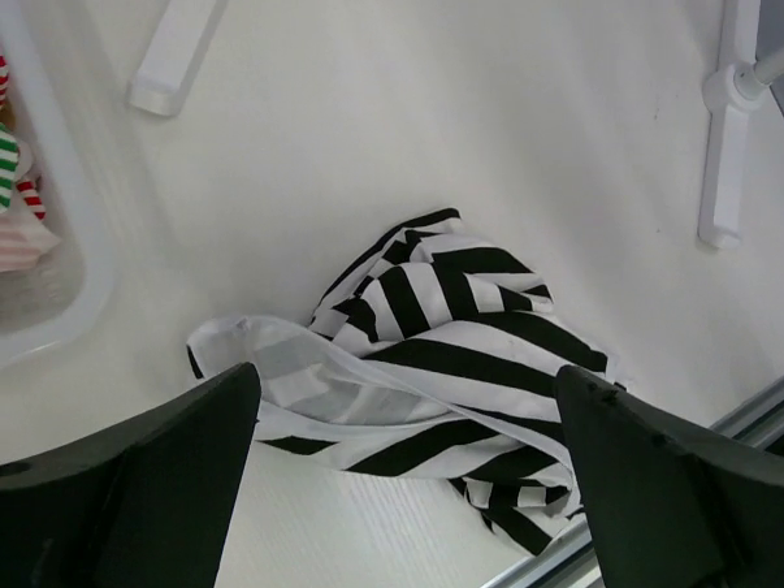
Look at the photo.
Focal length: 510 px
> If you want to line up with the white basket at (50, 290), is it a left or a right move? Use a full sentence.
Compared with the jaws, the white basket is off to the left.
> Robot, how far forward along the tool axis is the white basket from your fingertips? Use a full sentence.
The white basket lies ahead of the gripper tips, along the gripper axis, by 0.139 m.
